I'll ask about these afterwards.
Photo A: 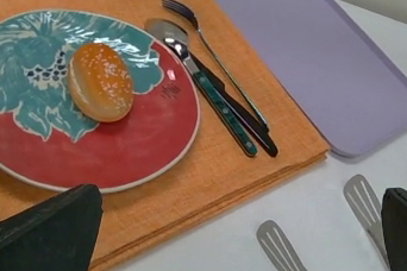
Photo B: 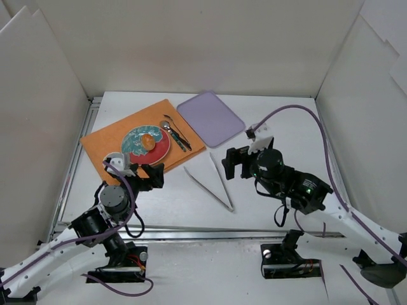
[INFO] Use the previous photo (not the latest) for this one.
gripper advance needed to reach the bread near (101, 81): 0.215 meters
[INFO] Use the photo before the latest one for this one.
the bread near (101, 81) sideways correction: 0.129 meters to the left
